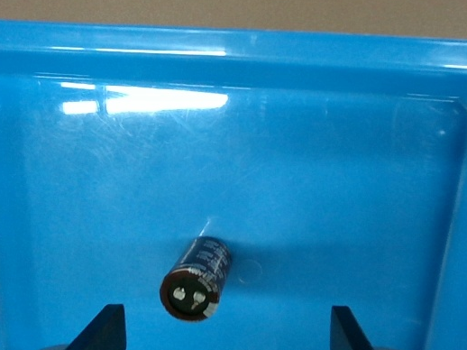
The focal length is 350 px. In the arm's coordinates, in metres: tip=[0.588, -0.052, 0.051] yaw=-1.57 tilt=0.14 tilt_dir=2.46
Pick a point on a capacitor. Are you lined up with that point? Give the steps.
Capacitor: at (197, 280)
Spot straight below the gripper: (240, 277)
Gap right in the picture ~ -0.015 m
Gap up in the picture ~ 0.020 m
Picture right, in the arm's axes = (cos(yaw), sin(yaw)) = (cos(-1.57), sin(-1.57)) = (0.001, -1.000)
Picture up, in the arm's axes = (-sin(yaw), cos(yaw)) = (1.000, 0.001)
Move = gap right * picture right + gap up * picture up = -0.015 * (0.001, -1.000) + 0.020 * (1.000, 0.001) = (0.020, 0.015) m
Goal = tip + move = (0.588, -0.052) + (0.020, 0.015) = (0.608, -0.037) m
Length of the move = sqrt(0.020**2 + 0.015**2) = 0.025 m
Lined up (within 0.02 m)? 0.025 >= 0.02, so no
